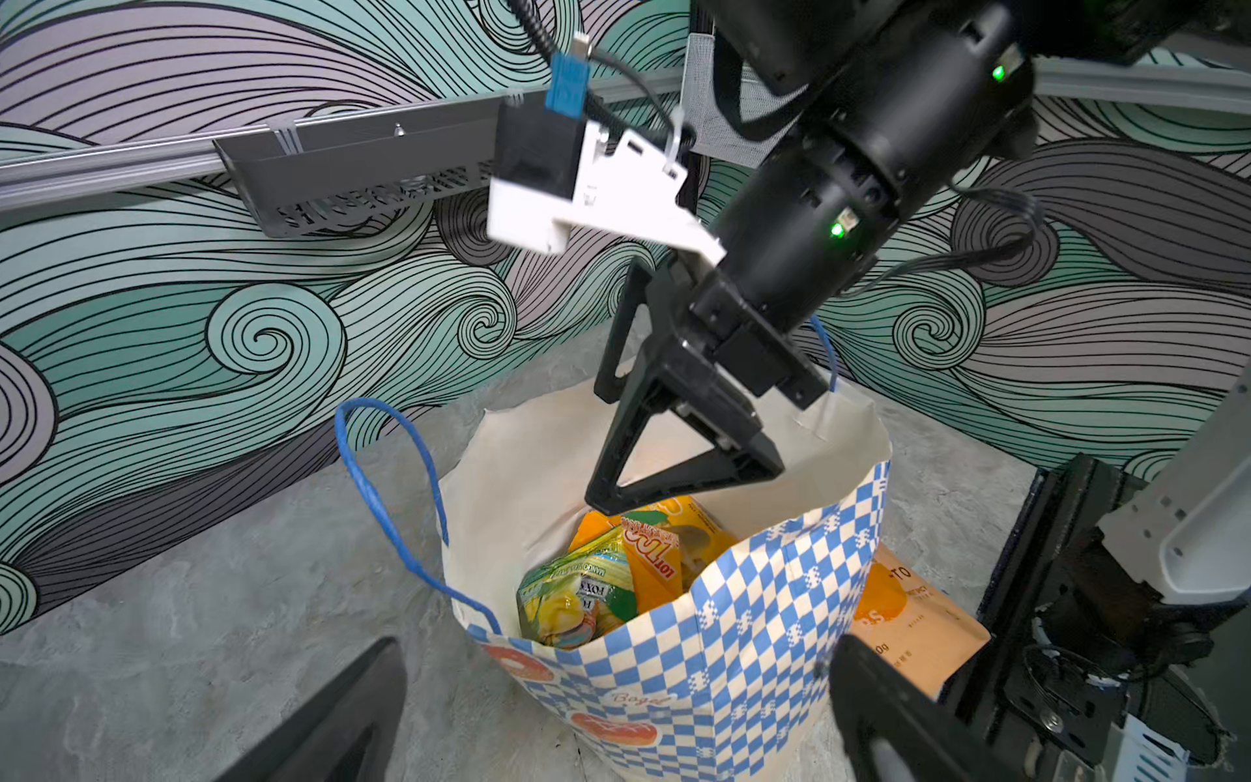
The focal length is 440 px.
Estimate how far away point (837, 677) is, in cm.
9.1
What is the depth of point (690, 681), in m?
0.221
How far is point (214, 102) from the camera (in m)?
0.433
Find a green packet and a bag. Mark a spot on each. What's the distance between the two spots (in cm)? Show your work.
Green packet: at (575, 595), depth ≈ 38.6 cm
Bag: at (692, 696), depth ≈ 22.6 cm
Offset across the image ≈ 7.7 cm
Depth offset = 38.6 - 22.6 = 16.0 cm
Straight-line distance = √(offset across the image² + depth offset²) = √(7.7² + 16.0²) = 17.8 cm
